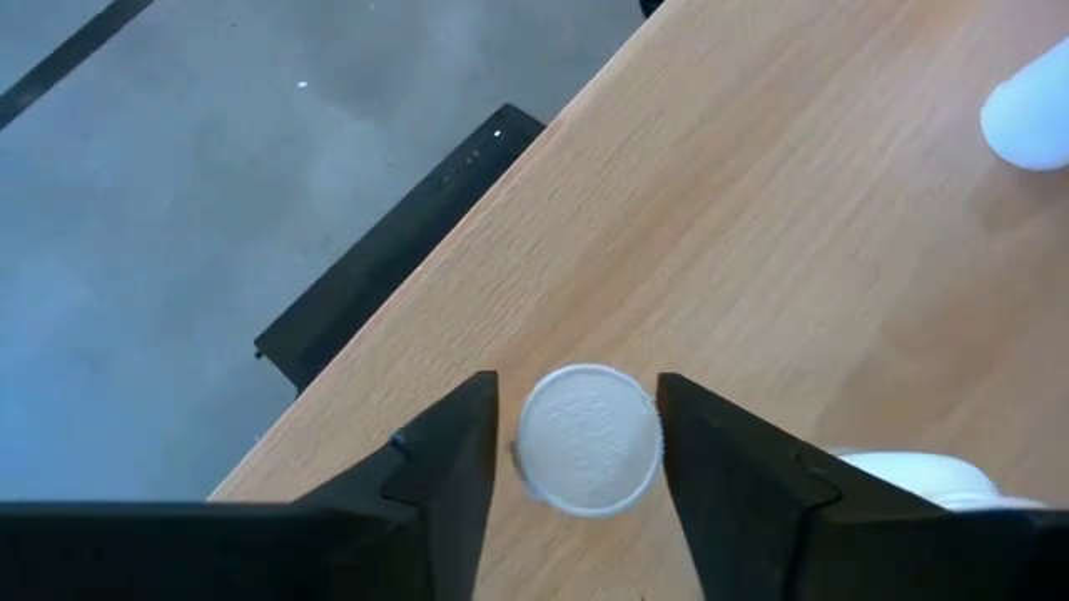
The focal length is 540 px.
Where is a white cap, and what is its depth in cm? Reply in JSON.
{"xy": [588, 448], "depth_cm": 9.2}
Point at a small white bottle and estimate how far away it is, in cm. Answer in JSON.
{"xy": [1026, 107], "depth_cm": 16.3}
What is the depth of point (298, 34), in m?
1.26
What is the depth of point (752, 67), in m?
0.18
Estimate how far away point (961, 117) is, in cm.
17.7
